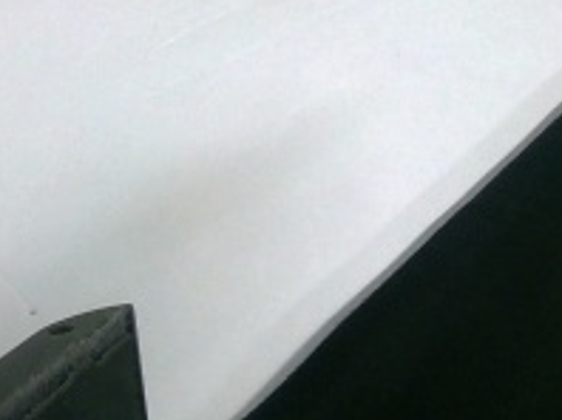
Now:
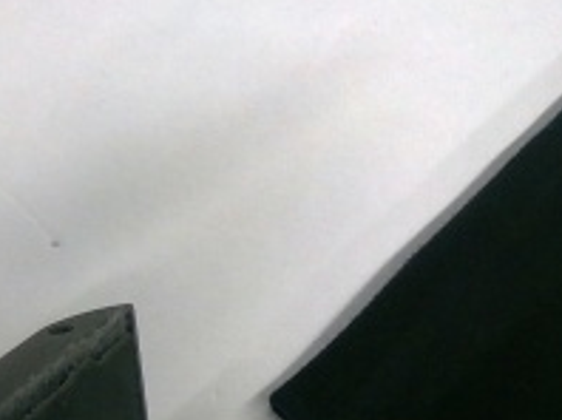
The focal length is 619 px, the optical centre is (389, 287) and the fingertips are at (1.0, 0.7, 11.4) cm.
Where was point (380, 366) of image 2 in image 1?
[311, 417]
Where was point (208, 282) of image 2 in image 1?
[165, 344]
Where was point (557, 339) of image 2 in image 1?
[472, 390]
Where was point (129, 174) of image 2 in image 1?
[98, 248]
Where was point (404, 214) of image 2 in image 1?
[341, 281]
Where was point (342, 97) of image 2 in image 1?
[290, 176]
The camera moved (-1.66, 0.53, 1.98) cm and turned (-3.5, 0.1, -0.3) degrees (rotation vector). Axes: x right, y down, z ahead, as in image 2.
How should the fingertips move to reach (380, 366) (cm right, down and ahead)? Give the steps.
In image 1: (311, 417)
Lens distortion: small
Corrected for the turn = (311, 417) rotated by (3.5, -0.1, 0.3) degrees = (310, 378)
Parallax in x = 310 - 380 = -70 px
Pixels from centre = 310 - 389 = -79 px
Depth = (focal length * move right - pixels from centre * move ahead) / parallax = (619 * (-1.66) - (-79) * 1.98) / (-70) = (-1027.54 - (-156.42)) / (-70) = -871.12 / (-70) = 12.4 cm
Right of the camera = (x - centre x) * depth / focal length = (380 - 389) * 12.4 / 619 = -0.2 cm
Down from the camera = (y - centre y) * depth / focal length = (366 - 287) * 12.4 / 619 = 1.6 cm
From the fingertips = (right, down, depth) - fingertips = (-0.2, 1.6, 12.4) - (1.0, 0.7, 11.4) = (-1.2, 0.9, 1.0) cm
Would the fingertips close on that exact spot? maybe
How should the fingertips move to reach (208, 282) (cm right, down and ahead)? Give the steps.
In image 1: (165, 344)
Lens distortion: small
Corrected for the turn = (165, 344) rotated by (3.5, -0.1, 0.3) degrees = (164, 305)
Parallax in x = 164 - 208 = -44 px
Pixels from centre = 164 - 389 = -225 px
Depth = (focal length * move right - pixels from centre * move ahead) / parallax = (619 * (-1.66) - (-225) * 1.98) / (-44) = (-1027.54 - (-445.5)) / (-44) = -582.04 / (-44) = 13.2 cm
Right of the camera = (x - centre x) * depth / focal length = (208 - 389) * 13.2 / 619 = -3.9 cm
Down from the camera = (y - centre y) * depth / focal length = (282 - 287) * 13.2 / 619 = -0.1 cm
From the fingertips = (right, down, depth) - fingertips = (-3.9, -0.1, 13.2) - (1.0, 0.7, 11.4) = (-4.9, -0.8, 1.8) cm
Would the fingertips close on that exact spot? no
